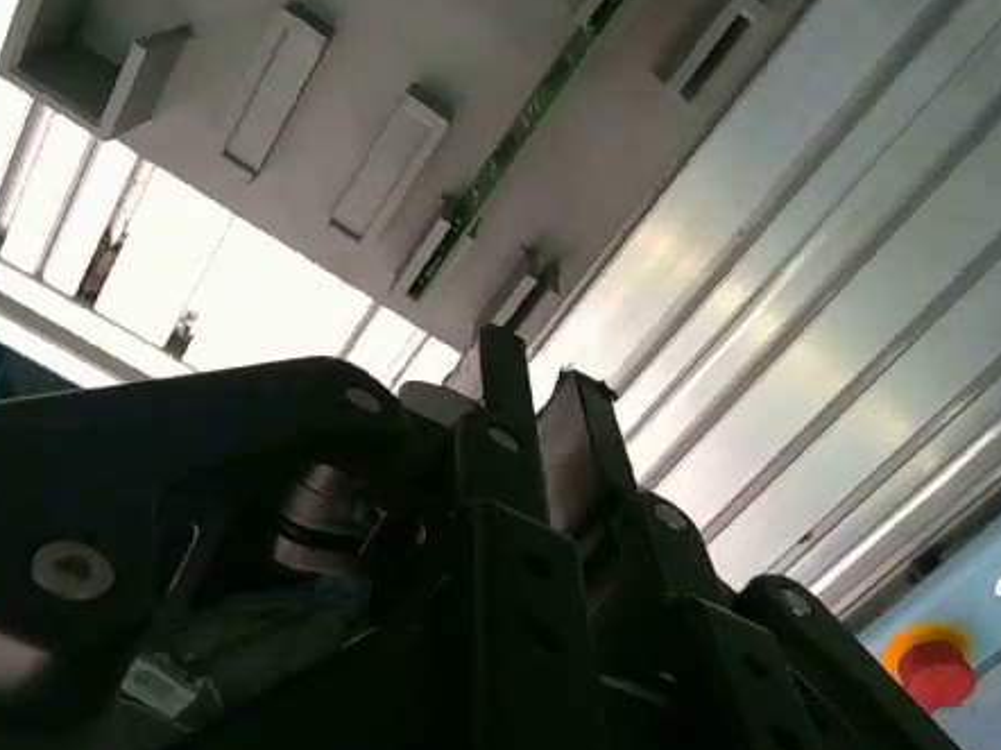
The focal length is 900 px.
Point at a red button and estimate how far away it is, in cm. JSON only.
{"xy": [938, 674], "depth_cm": 37.1}
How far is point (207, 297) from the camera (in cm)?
35.7
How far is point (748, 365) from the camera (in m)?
0.36
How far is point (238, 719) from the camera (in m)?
0.07
